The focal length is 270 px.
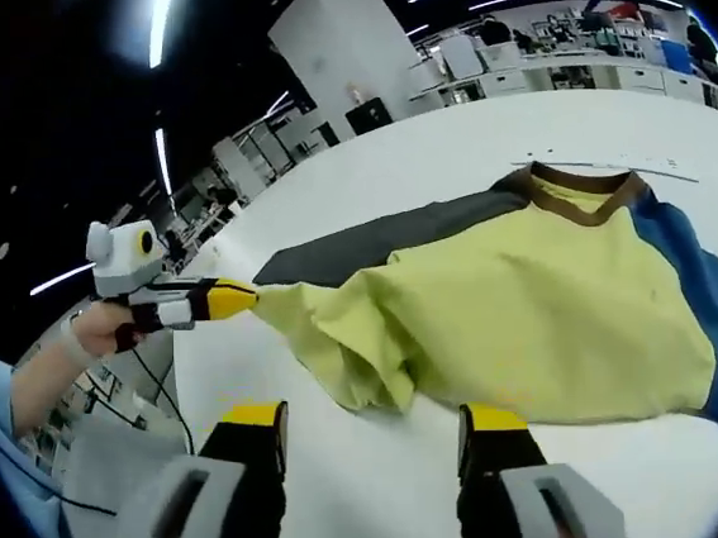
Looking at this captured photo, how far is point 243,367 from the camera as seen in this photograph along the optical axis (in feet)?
0.945

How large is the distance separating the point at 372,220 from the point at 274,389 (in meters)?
0.266

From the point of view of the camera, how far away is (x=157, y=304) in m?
0.191

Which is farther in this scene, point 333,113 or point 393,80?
point 333,113

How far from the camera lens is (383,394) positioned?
163 millimetres

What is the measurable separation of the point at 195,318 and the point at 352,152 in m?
0.930

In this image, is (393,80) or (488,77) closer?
(488,77)

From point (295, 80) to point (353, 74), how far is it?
967mm

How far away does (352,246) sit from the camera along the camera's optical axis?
1.178ft

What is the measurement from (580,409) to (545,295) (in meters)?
0.066

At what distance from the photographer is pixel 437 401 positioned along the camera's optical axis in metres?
0.149

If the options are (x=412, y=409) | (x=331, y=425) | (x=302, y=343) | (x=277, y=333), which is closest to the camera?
(x=412, y=409)

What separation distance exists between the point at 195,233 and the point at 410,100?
4368mm

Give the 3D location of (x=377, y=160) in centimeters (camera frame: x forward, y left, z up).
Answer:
(67.7, -4.9, 29.4)

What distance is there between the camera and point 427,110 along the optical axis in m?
2.455

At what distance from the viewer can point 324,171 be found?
37.50 inches

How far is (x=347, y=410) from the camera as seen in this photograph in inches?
7.04

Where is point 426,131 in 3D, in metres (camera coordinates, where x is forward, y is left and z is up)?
(0.696, -0.193, 0.409)

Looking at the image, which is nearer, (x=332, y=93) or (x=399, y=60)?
(x=399, y=60)

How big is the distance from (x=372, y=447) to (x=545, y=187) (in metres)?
0.277

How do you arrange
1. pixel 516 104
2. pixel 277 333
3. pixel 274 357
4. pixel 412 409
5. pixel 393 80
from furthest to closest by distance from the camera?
1. pixel 393 80
2. pixel 516 104
3. pixel 277 333
4. pixel 274 357
5. pixel 412 409

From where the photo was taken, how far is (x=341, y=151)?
3.792 ft

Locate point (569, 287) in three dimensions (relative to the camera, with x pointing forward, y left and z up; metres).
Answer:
(0.113, -0.114, -0.009)
